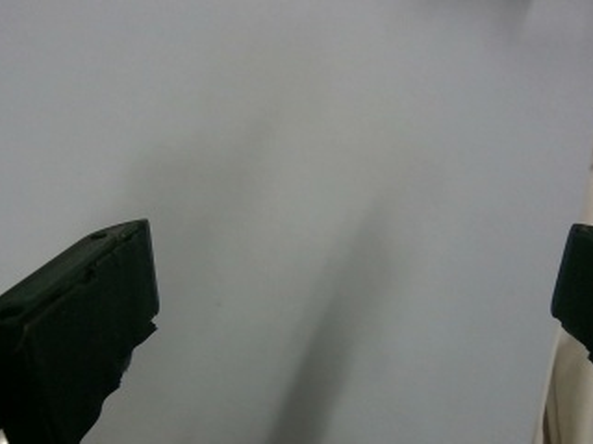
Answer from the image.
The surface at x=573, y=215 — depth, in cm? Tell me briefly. The surface at x=573, y=215 sits about 20.6 cm away.
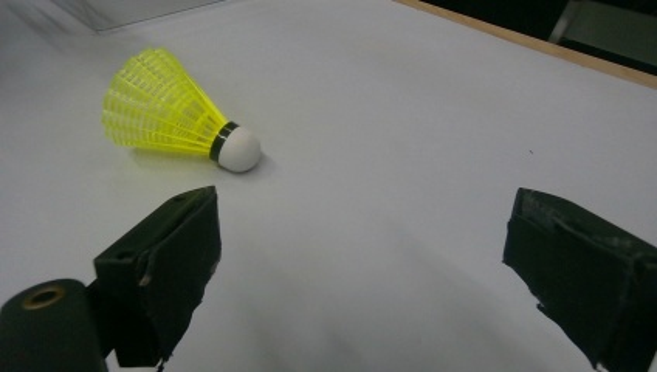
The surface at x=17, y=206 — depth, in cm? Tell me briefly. The surface at x=17, y=206 sits about 18.3 cm away.
